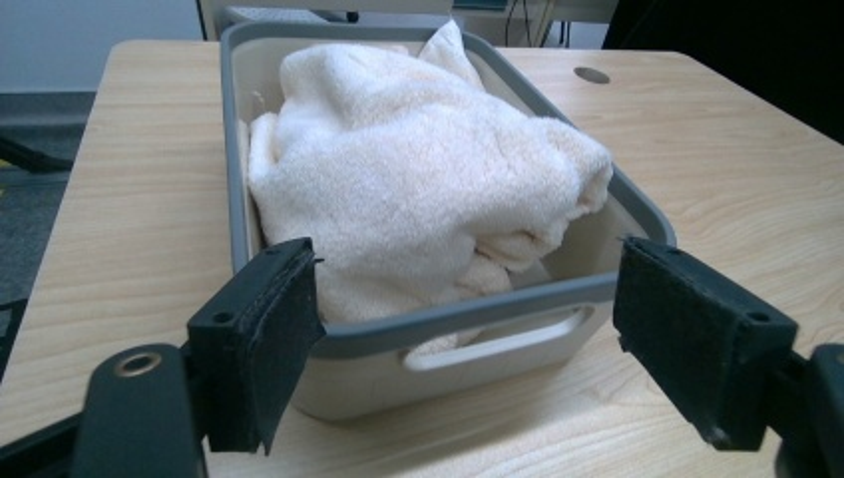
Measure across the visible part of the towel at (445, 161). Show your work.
Physical span ≈ 15.7 cm
Edges: (256, 201), (579, 133)
Span in the image = √((579 - 256)² + (201 - 133)²) = 330 px
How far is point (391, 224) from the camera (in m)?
0.17
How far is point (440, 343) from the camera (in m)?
0.18
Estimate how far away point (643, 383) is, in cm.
24.2
